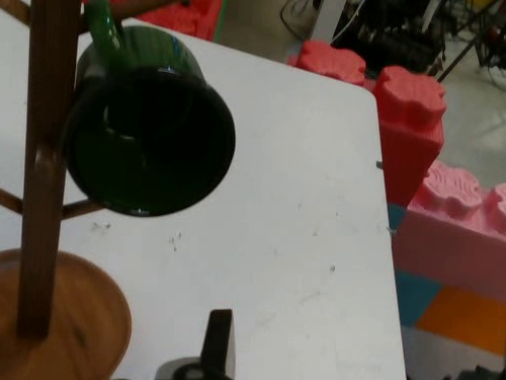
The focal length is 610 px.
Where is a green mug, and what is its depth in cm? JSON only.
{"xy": [150, 131], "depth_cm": 40.4}
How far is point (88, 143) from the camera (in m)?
0.360
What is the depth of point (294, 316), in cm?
57.8
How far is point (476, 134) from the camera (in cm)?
218.6
